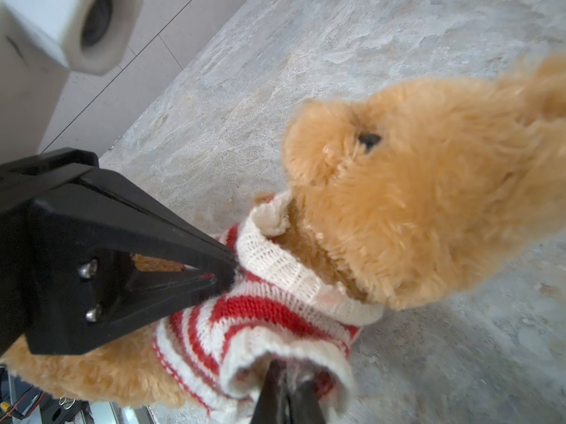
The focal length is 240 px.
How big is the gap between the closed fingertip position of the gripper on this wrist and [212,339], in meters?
0.03

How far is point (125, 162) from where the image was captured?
405mm

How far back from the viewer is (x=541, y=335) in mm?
140

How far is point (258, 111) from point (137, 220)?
279 mm

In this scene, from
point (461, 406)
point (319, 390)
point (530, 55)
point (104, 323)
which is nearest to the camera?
point (319, 390)

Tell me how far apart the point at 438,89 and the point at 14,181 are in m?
0.15

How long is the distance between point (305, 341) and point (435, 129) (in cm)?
8.2

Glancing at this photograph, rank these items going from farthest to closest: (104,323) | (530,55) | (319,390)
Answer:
(530,55), (104,323), (319,390)

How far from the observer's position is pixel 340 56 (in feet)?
1.07

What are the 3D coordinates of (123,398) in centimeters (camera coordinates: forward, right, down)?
(11.5, -8.1, 8.9)

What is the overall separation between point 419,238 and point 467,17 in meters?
0.32

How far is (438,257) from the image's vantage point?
0.275 feet

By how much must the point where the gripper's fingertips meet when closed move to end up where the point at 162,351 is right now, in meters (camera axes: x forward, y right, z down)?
(0.021, -0.057, 0.007)

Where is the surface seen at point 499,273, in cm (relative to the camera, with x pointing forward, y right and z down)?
(16.2, 14.8, 4.0)

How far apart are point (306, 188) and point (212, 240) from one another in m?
0.05

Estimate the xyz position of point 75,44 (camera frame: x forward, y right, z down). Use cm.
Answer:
(7.9, -6.6, -5.0)

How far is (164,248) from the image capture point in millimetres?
95

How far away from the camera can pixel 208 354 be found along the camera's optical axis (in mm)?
99

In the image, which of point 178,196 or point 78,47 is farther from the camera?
point 178,196

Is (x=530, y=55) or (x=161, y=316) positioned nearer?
(x=161, y=316)

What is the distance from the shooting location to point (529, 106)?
76 mm

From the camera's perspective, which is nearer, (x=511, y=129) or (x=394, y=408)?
(x=511, y=129)

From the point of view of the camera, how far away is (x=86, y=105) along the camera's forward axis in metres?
0.46

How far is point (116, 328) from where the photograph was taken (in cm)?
9.7

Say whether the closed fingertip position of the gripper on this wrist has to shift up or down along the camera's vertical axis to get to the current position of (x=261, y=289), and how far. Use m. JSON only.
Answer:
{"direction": "up", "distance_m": 0.028}

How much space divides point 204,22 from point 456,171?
0.63 m

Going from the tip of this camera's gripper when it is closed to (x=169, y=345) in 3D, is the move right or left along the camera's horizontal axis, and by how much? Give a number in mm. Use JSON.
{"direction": "left", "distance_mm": 53}
